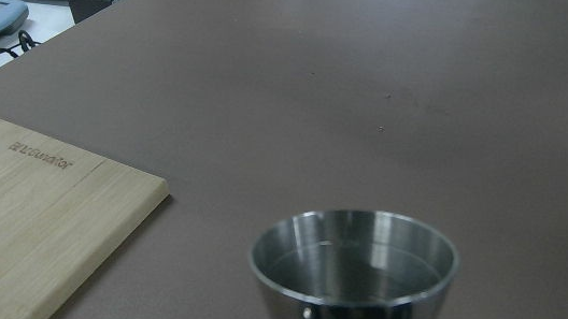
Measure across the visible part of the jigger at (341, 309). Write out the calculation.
True size ≈ 4.3 cm
Edges: (268, 309), (438, 309)
Apparent size = 438 − 268 = 170 px
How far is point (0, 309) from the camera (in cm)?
32.0
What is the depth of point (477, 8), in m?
0.72
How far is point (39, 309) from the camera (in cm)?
32.4
